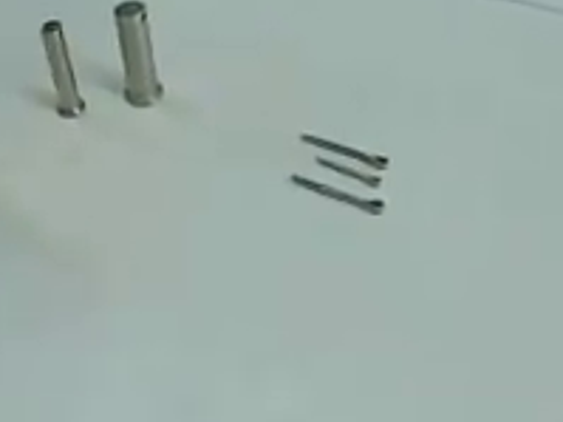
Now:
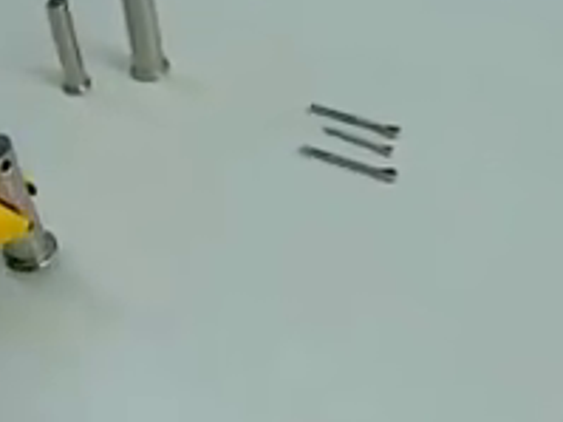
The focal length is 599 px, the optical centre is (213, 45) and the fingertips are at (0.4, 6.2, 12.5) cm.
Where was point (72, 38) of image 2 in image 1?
[66, 62]
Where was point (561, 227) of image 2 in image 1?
[547, 256]
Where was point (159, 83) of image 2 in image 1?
[153, 108]
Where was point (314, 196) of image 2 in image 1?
[305, 225]
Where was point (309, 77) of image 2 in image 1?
[302, 101]
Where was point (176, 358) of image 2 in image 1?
[169, 376]
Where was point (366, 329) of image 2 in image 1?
[352, 357]
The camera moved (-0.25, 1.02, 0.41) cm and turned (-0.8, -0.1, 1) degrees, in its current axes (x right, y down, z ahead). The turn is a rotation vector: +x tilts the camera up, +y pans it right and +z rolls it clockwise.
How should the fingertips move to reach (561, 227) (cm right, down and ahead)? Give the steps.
Match in image 1: (547, 256)
Lens distortion: too large to triangulate
Depth by eye ≈ 24.2 cm
Right of the camera ≈ 16.6 cm
Down from the camera ≈ 8.7 cm
From the fingertips = (right, down, depth) - fingertips = (16.6, 8.7, 24.2) - (0.4, 6.2, 12.5) = (16.2, 2.5, 11.7) cm
Between the fingers? no
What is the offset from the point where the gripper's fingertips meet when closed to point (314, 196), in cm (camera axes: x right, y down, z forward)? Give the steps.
Match in image 1: (305, 225)
Lens distortion: too large to triangulate
Depth by eye ≈ 28.3 cm
Right of the camera ≈ 4.9 cm
Down from the camera ≈ 7.3 cm
From the fingertips = (right, down, depth) - fingertips = (4.9, 7.3, 28.3) - (0.4, 6.2, 12.5) = (4.5, 1.1, 15.8) cm
Between the fingers? no
